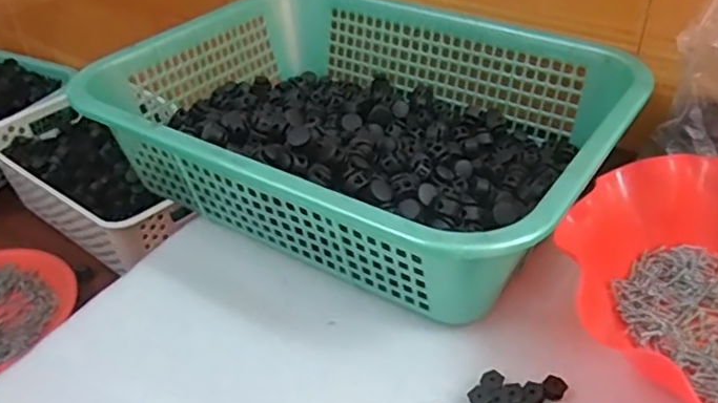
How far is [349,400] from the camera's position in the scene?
38.9 centimetres

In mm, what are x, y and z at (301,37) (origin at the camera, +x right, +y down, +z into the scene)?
(-59, -169, 690)

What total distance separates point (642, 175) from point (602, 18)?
16.8 centimetres

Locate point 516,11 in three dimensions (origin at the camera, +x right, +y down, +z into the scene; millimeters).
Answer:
(142, -171, 588)

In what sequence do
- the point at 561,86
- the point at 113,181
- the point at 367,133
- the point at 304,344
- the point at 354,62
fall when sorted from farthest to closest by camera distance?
the point at 113,181 > the point at 354,62 > the point at 561,86 > the point at 367,133 > the point at 304,344

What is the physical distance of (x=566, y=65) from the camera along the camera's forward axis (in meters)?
0.56

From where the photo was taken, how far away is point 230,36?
637 millimetres

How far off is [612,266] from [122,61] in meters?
0.42

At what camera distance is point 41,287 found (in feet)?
2.55

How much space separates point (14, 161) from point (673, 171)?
768 mm

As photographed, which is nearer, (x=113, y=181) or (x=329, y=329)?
(x=329, y=329)

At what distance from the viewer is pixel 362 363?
409 mm

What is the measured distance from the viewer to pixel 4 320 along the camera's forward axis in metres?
0.75

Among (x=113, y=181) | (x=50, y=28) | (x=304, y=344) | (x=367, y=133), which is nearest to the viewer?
(x=304, y=344)

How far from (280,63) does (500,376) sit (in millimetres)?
432

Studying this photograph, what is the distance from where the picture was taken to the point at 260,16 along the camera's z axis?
26.40 inches

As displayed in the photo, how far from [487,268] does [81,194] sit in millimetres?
558

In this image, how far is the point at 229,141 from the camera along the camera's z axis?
508 millimetres

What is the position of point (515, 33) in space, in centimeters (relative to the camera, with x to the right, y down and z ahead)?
(13.8, -14.8, 57.7)

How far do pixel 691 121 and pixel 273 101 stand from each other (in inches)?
13.68

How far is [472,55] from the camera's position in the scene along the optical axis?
1.997 feet

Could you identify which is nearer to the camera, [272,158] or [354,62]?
[272,158]

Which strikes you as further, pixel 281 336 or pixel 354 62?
pixel 354 62
